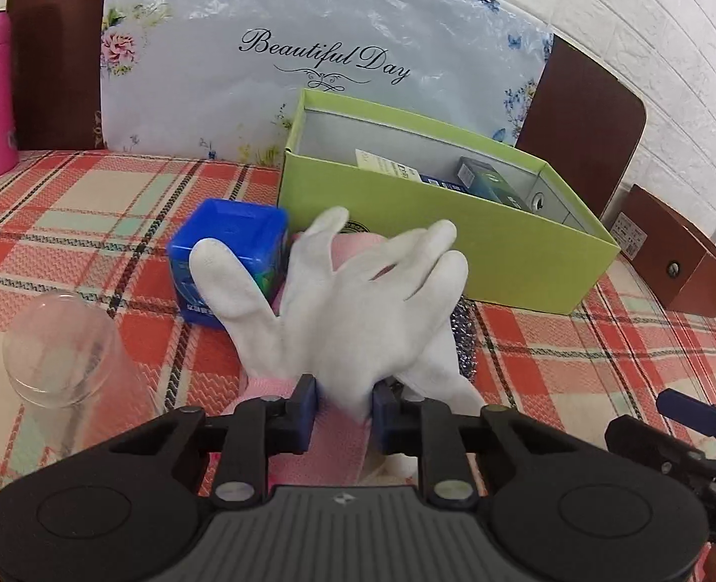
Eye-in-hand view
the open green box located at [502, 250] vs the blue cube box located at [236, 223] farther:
the open green box
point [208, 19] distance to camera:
266 millimeters
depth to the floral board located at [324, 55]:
314 millimeters
